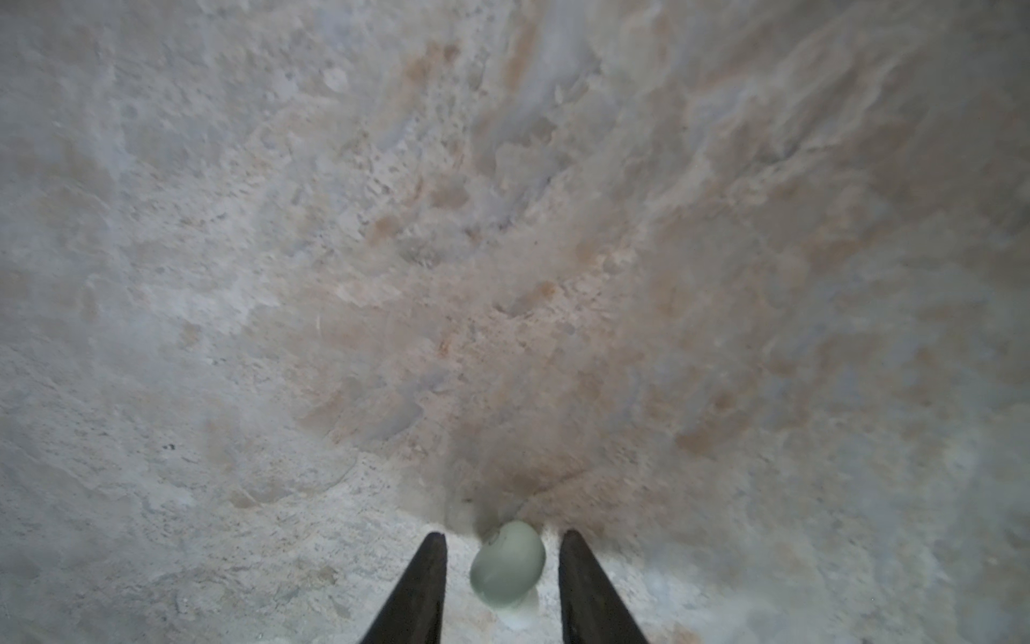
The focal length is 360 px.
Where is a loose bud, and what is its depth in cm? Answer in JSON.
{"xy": [507, 562], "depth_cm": 9.1}
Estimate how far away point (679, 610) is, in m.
0.10
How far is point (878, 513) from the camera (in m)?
0.08
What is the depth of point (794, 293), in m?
0.08
